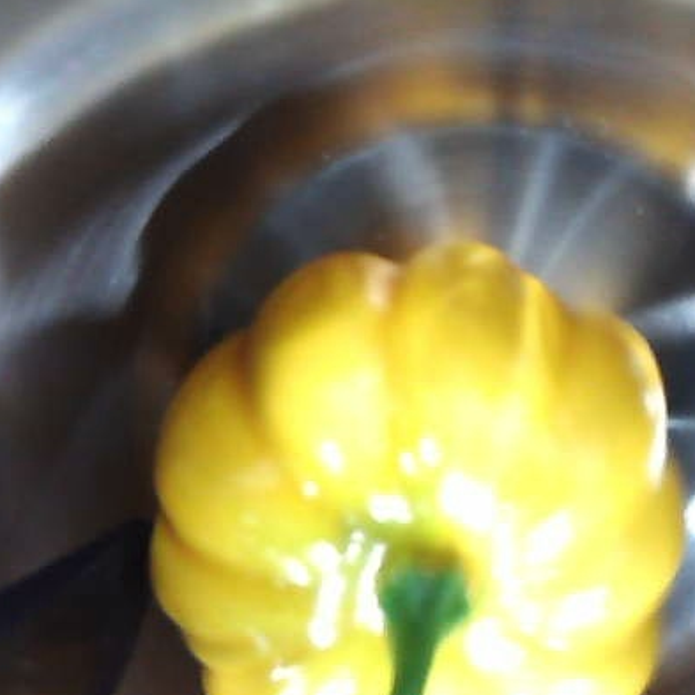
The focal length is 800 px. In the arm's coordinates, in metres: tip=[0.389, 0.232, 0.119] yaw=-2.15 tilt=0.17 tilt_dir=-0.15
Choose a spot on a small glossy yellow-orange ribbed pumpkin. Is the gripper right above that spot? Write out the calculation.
Small glossy yellow-orange ribbed pumpkin: at (418, 513)
Going straight down, the gripper lands at: (455, 542)
Gap right in the picture: about -0.003 m
Gap up in the picture: about 0.016 m
Picture right, in the arm's axes = (cos(yaw), sin(yaw)) = (cos(-2.15), sin(-2.15)) = (-0.547, -0.837)
Picture up, in the arm's axes = (-sin(yaw), cos(yaw)) = (0.837, -0.547)
Move = gap right * picture right + gap up * picture up = -0.003 * (-0.547, -0.837) + 0.016 * (0.837, -0.547) = (0.015, -0.006) m
New position = tip + move = (0.389, 0.232) + (0.015, -0.006) = (0.404, 0.226) m
Distance to move = sqrt(0.015^2 + (-0.006)^2) = 0.016 m
Lined up (within 0.02 m)? 0.016 < 0.02, so yes
